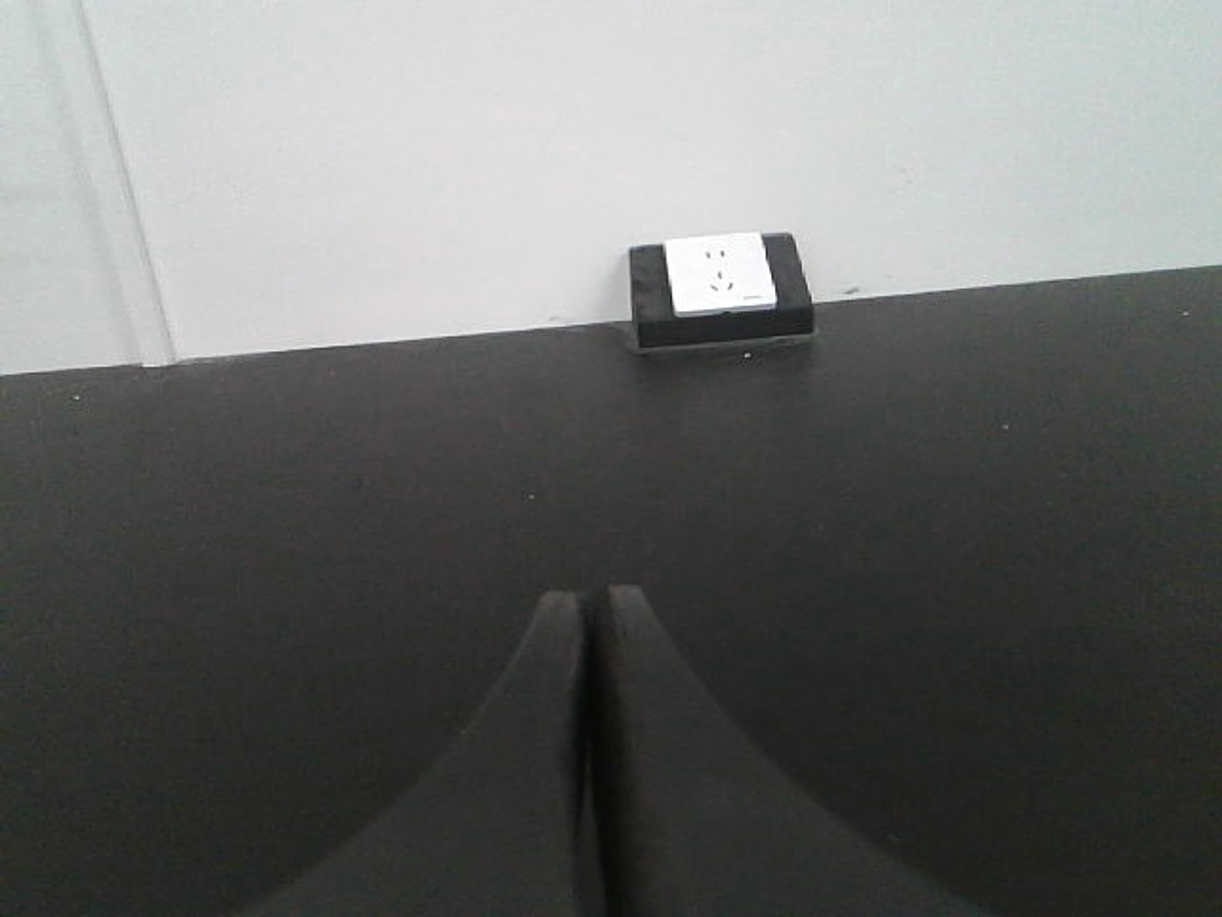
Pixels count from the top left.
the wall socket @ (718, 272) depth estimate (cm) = 80
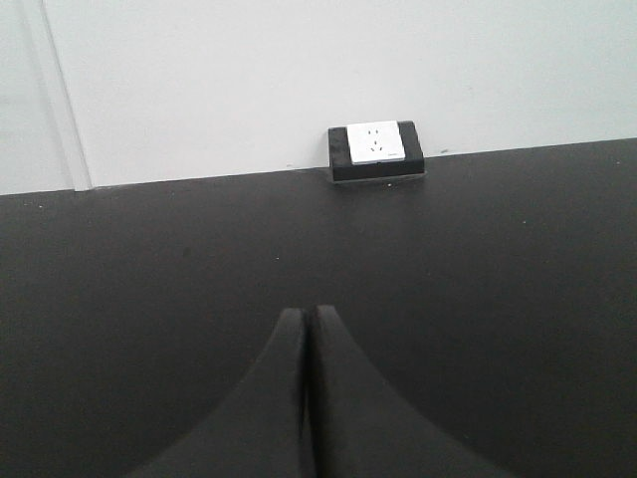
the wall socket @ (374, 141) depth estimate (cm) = 80
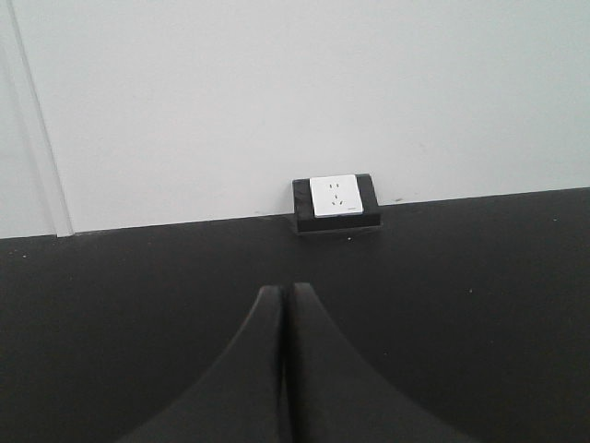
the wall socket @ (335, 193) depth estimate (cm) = 81
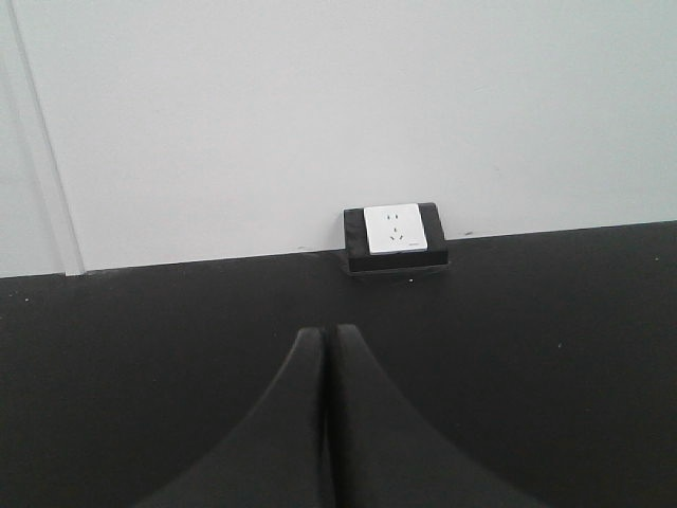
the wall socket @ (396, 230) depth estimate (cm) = 78
